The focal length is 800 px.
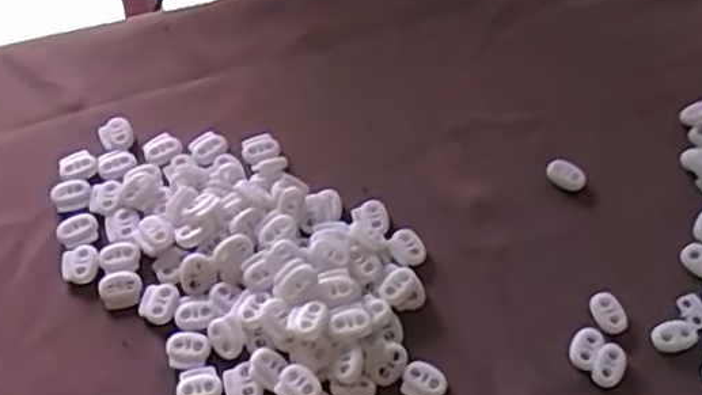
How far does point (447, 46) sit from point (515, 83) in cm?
5.0

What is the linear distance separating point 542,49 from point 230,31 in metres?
0.200

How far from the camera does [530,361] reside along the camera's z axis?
404 millimetres

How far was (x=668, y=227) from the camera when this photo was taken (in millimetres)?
441

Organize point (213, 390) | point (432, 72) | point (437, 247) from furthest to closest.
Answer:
point (432, 72) > point (437, 247) > point (213, 390)

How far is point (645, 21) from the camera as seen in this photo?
52.4 centimetres

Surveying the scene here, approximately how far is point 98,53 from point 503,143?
261 mm

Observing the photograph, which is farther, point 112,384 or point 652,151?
point 652,151

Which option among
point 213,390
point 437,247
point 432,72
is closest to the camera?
point 213,390

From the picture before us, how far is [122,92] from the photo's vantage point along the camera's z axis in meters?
0.498

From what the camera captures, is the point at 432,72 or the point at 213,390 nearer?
the point at 213,390

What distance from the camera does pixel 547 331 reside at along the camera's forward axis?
1.354 ft

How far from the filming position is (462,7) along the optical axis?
522 millimetres

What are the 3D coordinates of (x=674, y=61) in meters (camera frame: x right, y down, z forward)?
(0.202, -0.085, 0.504)

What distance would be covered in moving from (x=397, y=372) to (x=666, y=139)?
216mm

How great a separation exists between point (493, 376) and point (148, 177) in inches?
8.62

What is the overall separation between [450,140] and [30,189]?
0.245 m

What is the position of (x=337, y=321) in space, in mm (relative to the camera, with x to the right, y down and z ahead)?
(-7, 61, 394)

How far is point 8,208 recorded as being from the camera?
1.480 ft

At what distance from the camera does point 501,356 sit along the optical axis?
406 mm

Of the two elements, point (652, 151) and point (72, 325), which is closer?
point (72, 325)

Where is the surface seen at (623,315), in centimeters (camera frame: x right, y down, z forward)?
(14.0, 6.1, 40.9)

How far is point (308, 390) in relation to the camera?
383mm
